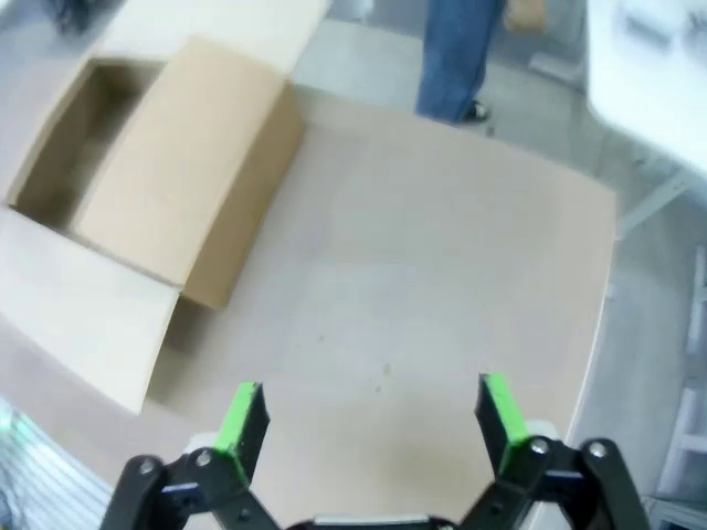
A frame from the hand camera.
Query: Please identify which of the box at (167, 188) and the spot at pixel (431, 85) is nearest the camera.
Result: the box at (167, 188)
Query: Tell me the distance from the viewpoint to the spot at pixel (65, 327). A rough figure will do.
Result: 341 mm
Query: distance camera the spot at pixel (99, 263)
A rough figure will do.
Result: 349 mm
Query: Estimate the camera's range to the spot at pixel (242, 279). A rough figure will do.
Result: 442 mm
Query: Which is further into the scene, the spot at pixel (387, 18) or the spot at pixel (530, 283)?
Result: the spot at pixel (387, 18)
